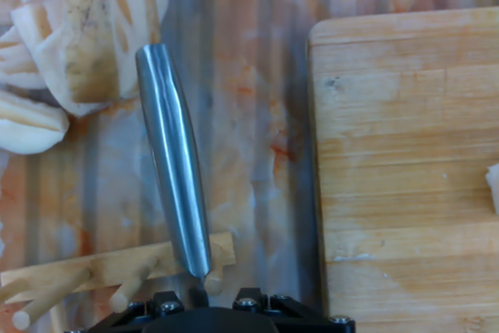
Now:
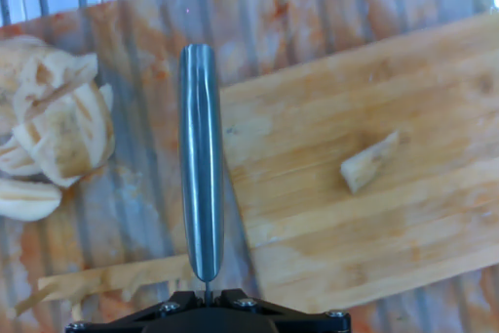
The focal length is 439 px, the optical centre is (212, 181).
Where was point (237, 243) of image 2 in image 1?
[303, 249]
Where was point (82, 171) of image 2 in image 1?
[103, 96]
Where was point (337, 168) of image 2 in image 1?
[483, 171]
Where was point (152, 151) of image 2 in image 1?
[209, 92]
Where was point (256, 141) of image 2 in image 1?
[368, 106]
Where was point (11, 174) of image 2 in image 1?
[3, 81]
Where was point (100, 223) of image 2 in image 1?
[116, 178]
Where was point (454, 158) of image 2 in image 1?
out of view
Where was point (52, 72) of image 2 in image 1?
out of view
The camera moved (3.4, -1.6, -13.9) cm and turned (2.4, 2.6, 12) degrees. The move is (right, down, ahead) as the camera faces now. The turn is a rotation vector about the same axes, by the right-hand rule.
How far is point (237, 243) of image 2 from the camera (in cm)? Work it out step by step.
In image 1: (303, 249)
Lens distortion: small
With the camera's turn undone = (303, 249) rotated by (-2.4, -2.6, -12) degrees = (297, 249)
Shift in x = 297 - 237 = 60 px
Pixels from centre = 297 - 212 = 85 px
Depth = (focal length × move right - pixels from centre × move ahead) / shift = (439 × 3.4 - 85 × (-13.9)) / 60 = (1492.6 - (-1181.5)) / 60 = 2674.1 / 60 = 44.6 cm
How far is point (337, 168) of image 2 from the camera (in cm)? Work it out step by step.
In image 1: (483, 171)
Lens distortion: small
With the camera's turn undone = (483, 171) rotated by (-2.4, -2.6, -12) degrees = (450, 137)
Shift in x = 450 - 337 = 113 px
Pixels from centre = 450 - 212 = 238 px
Depth = (focal length × move right - pixels from centre × move ahead) / shift = (439 × 3.4 - 238 × (-13.9)) / 113 = (1492.6 - (-3308.2)) / 113 = 4800.8 / 113 = 42.5 cm
